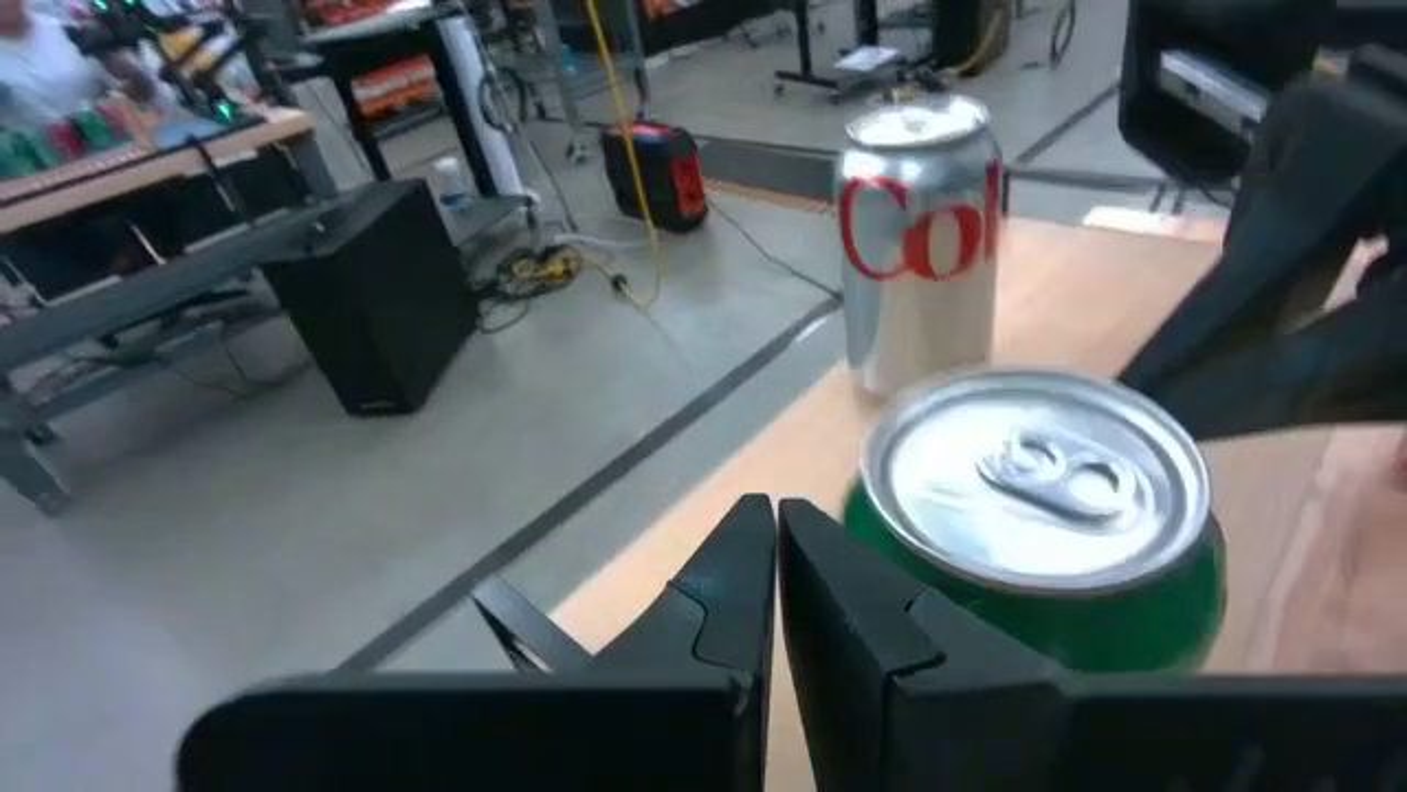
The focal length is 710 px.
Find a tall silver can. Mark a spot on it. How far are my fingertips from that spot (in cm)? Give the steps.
Where the fingertips would meet: pixel (775, 527), depth ≈ 11.0 cm
Tall silver can: pixel (920, 161), depth ≈ 26.3 cm
Ahead = object depth - fingertip depth = 26.3 - 11.0 = 15.3 cm
Right of the fingertips ≈ 6.8 cm
Down from the fingertips ≈ -10.8 cm
Distance = √(ahead² + right² + down²) = √(15.3² + 6.8² + (-10.8)²) = 19.9 cm
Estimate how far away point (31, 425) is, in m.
2.26
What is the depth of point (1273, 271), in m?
0.15
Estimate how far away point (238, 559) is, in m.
1.84
